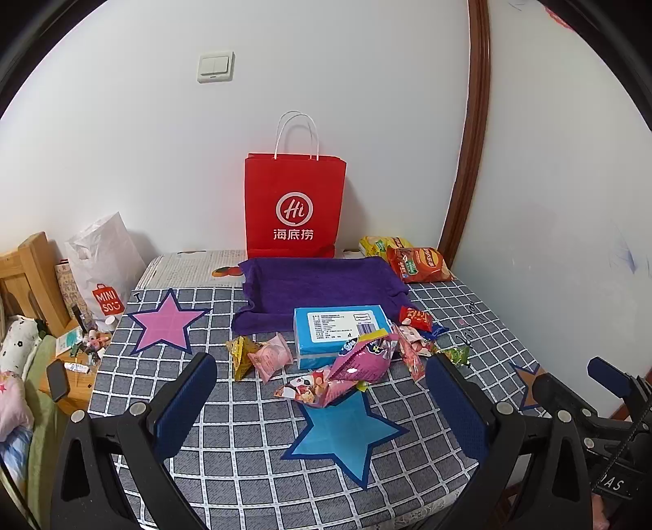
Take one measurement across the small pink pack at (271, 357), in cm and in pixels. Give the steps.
Real size ≈ 4.6 cm
Edge pixels: (262, 344), (280, 369)
Apparent size = √((280 - 262)² + (369 - 344)²) = 31 px
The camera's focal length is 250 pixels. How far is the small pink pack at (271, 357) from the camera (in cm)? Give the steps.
Distance = focal length × real size / apparent size = 250 × 4.6 / 31 = 37.1 cm
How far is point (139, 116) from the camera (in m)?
0.406
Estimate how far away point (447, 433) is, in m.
0.293
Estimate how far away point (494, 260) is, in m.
0.664
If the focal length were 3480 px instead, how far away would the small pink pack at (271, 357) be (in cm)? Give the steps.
Distance = focal length × real size / apparent size = 3480 × 4.6 / 31 = 516.4 cm
